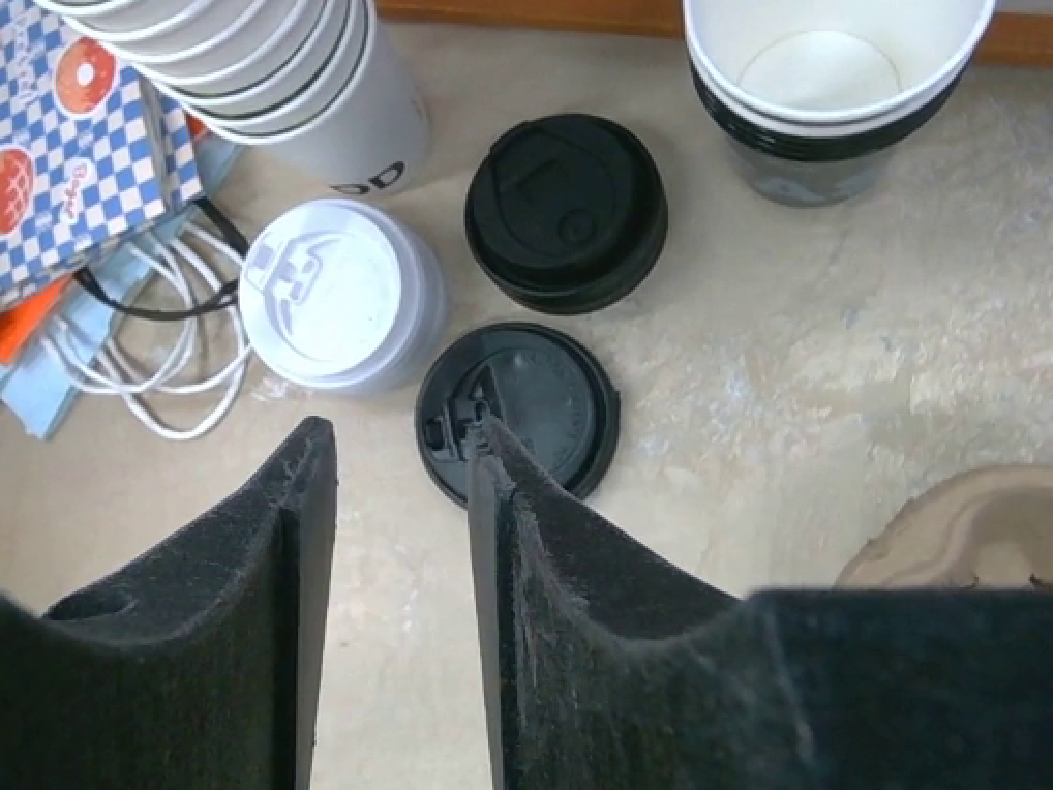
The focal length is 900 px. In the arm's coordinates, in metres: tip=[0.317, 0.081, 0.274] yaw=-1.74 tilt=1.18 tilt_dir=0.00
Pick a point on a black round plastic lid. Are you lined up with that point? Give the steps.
Black round plastic lid: at (518, 371)
Where the gripper would land if it went straight down: (635, 517)
Gap right in the picture ≈ -0.044 m
Gap up in the picture ≈ 0.063 m
Picture right, in the arm's axes = (cos(yaw), sin(yaw)) = (cos(-1.74), sin(-1.74)) = (-0.168, -0.986)
Picture up, in the arm's axes = (-sin(yaw), cos(yaw)) = (0.986, -0.168)
Move = gap right × picture right + gap up × picture up = -0.044 × (-0.168, -0.986) + 0.063 × (0.986, -0.168) = (0.070, 0.033) m
New position = tip + move = (0.317, 0.081) + (0.070, 0.033) = (0.387, 0.114) m
Length of the move = √(0.070² + 0.033²) = 0.077 m
Lined up (within 0.02 m)? 0.077 ≥ 0.02, so no
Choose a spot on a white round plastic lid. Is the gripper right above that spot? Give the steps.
White round plastic lid: at (323, 286)
Where the gripper would land if it went straight down: (635, 517)
Gap right in the picture ≈ -0.126 m
Gap up in the picture ≈ 0.103 m
Picture right, in the arm's axes = (cos(yaw), sin(yaw)) = (cos(-1.74), sin(-1.74)) = (-0.168, -0.986)
Picture up, in the arm's axes = (-sin(yaw), cos(yaw)) = (0.986, -0.168)
Move = gap right × picture right + gap up × picture up = -0.126 × (-0.168, -0.986) + 0.103 × (0.986, -0.168) = (0.123, 0.107) m
New position = tip + move = (0.317, 0.081) + (0.123, 0.107) = (0.440, 0.188) m
Length of the move = √(0.123² + 0.107²) = 0.163 m
Lined up (within 0.02 m)? 0.163 ≥ 0.02, so no
